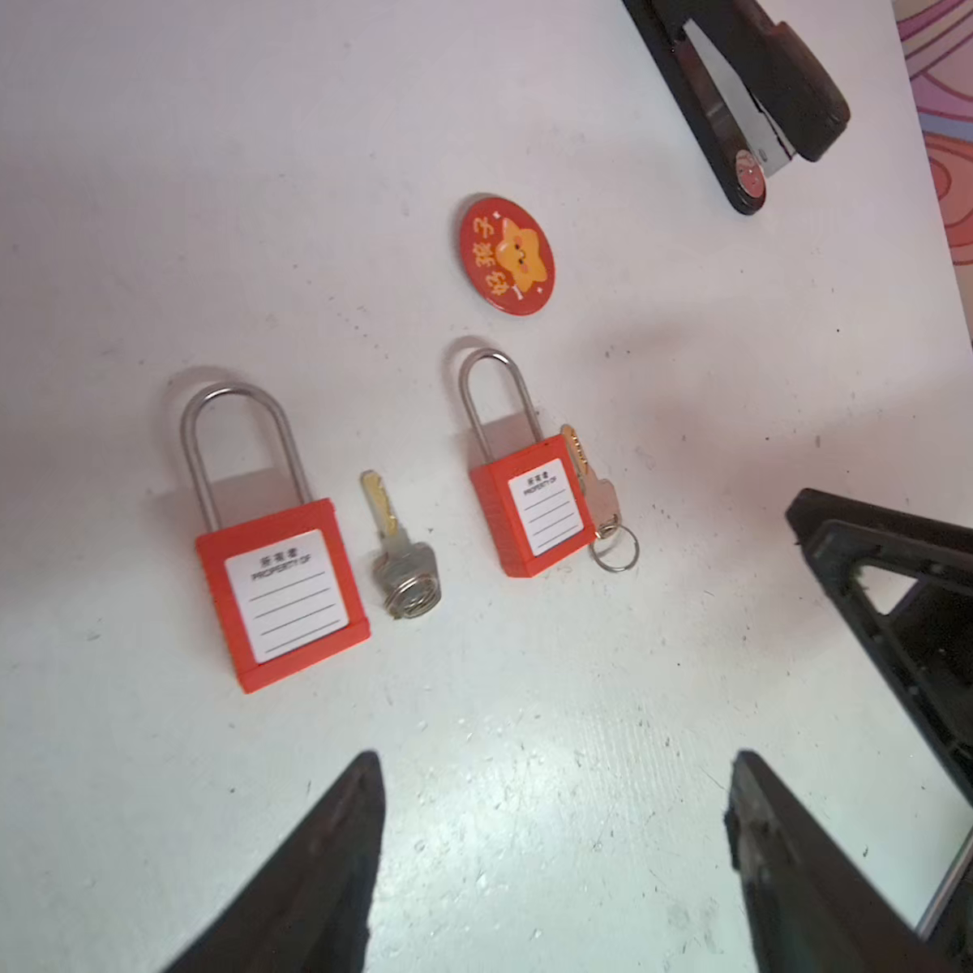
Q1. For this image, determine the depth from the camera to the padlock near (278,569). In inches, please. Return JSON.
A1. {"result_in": 6.5}

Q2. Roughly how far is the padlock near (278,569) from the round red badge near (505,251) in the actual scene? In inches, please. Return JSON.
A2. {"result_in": 6.1}

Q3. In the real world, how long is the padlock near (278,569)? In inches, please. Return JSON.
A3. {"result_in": 3.5}

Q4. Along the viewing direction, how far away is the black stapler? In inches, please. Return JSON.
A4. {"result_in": 12.1}

